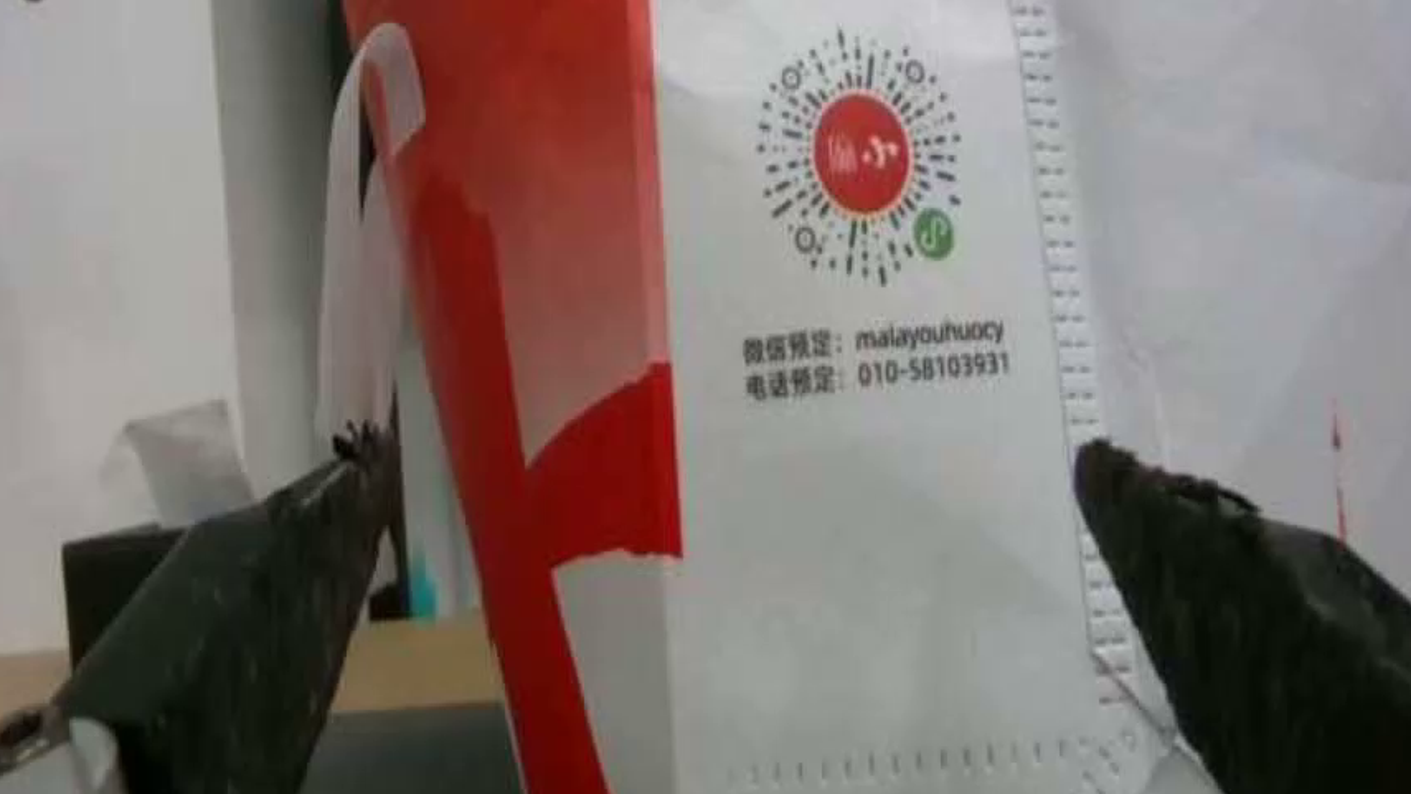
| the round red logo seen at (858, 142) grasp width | 22 millimetres |
